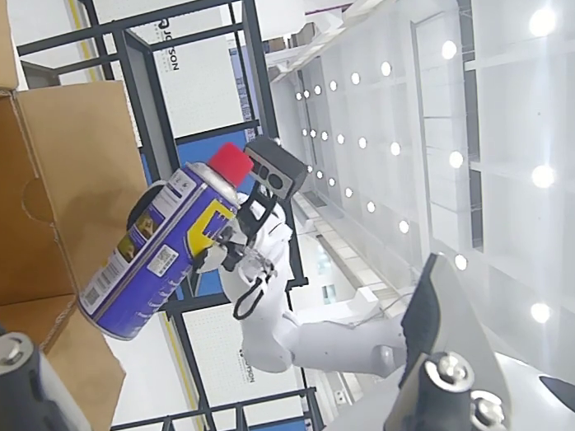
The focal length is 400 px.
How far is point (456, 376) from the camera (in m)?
0.081
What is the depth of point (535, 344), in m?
5.126
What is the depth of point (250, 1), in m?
0.943
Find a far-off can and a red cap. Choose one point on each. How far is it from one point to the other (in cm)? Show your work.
Far-off can: at (194, 205), depth ≈ 32.3 cm
Red cap: at (230, 160), depth ≈ 34.2 cm
Gap in the image plane ≈ 5.0 cm
Depth gap = 34.2 - 32.3 = 1.9 cm
Straight-line distance = √(gap in the image plane² + depth gap²) = √(5.0² + 1.9²) = 5.3 cm
